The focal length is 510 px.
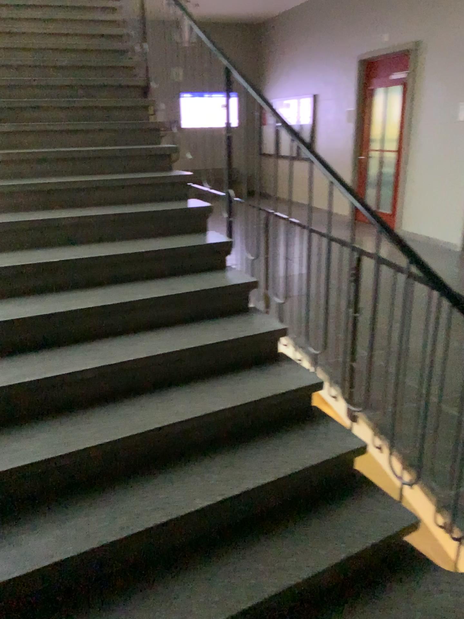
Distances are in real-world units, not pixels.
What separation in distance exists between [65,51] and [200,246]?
8.78ft

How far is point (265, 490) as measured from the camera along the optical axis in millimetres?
1911

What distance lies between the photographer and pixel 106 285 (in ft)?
8.60

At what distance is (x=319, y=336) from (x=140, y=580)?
2255 mm

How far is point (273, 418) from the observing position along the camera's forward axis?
2.23 meters

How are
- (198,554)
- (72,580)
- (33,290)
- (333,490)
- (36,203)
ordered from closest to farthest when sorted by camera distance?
(72,580) < (198,554) < (333,490) < (33,290) < (36,203)

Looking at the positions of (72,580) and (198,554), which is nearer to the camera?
(72,580)

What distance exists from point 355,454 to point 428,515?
42 centimetres

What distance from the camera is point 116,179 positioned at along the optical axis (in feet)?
10.6

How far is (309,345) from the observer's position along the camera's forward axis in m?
3.79

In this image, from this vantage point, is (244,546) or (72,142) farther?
(72,142)

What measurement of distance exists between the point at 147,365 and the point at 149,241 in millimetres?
875

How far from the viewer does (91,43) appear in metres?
4.49

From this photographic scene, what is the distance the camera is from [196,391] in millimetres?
2205

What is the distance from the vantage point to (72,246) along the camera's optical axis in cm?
272

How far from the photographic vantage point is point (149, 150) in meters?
3.60

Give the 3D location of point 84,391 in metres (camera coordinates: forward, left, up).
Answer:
(2.11, 0.61, -0.37)

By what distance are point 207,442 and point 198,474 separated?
0.21 meters

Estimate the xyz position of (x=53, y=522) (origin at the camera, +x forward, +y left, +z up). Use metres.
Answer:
(1.68, 0.59, -0.72)

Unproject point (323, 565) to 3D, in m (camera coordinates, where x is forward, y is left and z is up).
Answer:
(1.68, -0.31, -0.87)

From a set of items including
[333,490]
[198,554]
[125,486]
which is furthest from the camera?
[333,490]

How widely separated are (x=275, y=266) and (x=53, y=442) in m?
2.26

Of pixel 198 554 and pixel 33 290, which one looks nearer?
pixel 198 554
